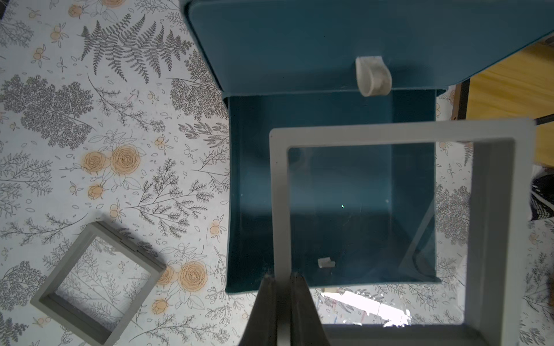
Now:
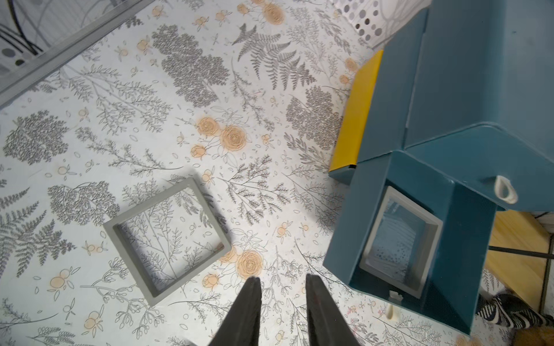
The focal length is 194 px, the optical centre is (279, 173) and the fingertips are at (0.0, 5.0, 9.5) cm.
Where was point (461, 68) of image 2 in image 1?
out of view
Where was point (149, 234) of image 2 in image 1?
[84, 288]
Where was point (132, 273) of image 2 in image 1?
[75, 332]
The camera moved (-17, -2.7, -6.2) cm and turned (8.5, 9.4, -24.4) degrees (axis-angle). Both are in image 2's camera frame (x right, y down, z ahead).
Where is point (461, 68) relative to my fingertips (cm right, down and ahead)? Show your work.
Match in image 1: out of view, so can't triangulate
Depth ≈ 17.2 cm
Right of the camera ≈ 16.1 cm
Down from the camera ≈ -8.8 cm
Offset = (right, down, depth) − fingertips = (16.1, -8.8, 17.2) − (0.0, 5.0, 9.5) = (16.1, -13.8, 7.7) cm
Between the fingers? no
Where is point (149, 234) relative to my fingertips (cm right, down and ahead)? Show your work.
Match in image 1: (84, 288)
Lens distortion: small
Corrected for the turn = (84, 288) rotated by (-8.5, -9.4, 24.4) degrees = (-67, 230)
Disparity in x = -67 − 149 = -216 px
Pixels from centre = -67 − 279 = -346 px
Depth = (focal length × move right − pixels from centre × move ahead) ÷ disparity = (194 × (-17) − (-346) × (-6.2)) ÷ (-216) = (-3298 − 2145.2) ÷ (-216) = -5443.2 ÷ (-216) = 25.2 cm
Right of the camera ≈ -17.0 cm
Down from the camera ≈ 7.4 cm
Offset = (right, down, depth) − fingertips = (-17.0, 7.4, 25.2) − (0.0, 5.0, 9.5) = (-17.0, 2.4, 15.7) cm
Between the fingers? no
